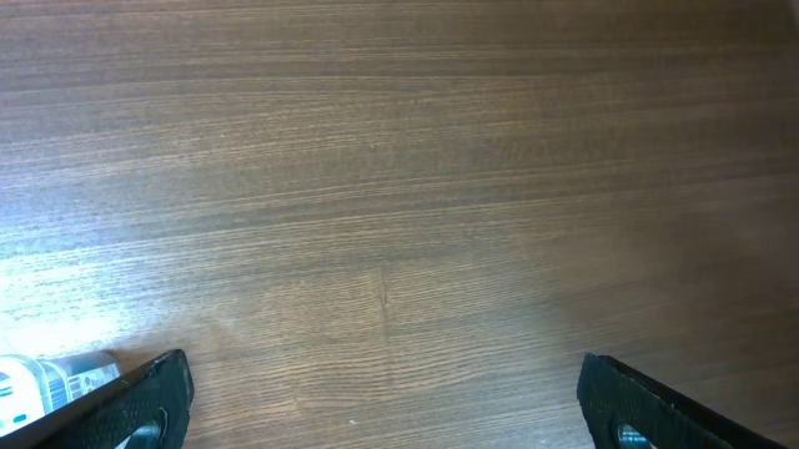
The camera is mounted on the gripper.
**Question:** What is the lateral distance, with direction, from the gripper tips to the container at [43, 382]?
**Answer:** From here, 8.0 inches left.

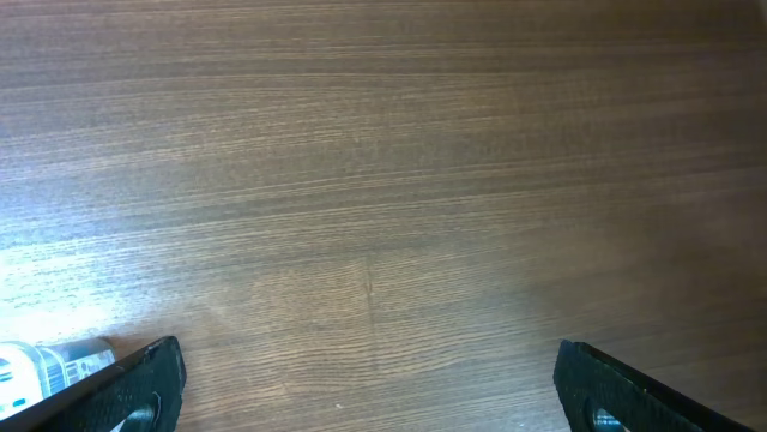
**Question:** What is the lateral distance, with direction, from the gripper tips to the container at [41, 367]?
**Answer:** From here, 8.0 inches left.

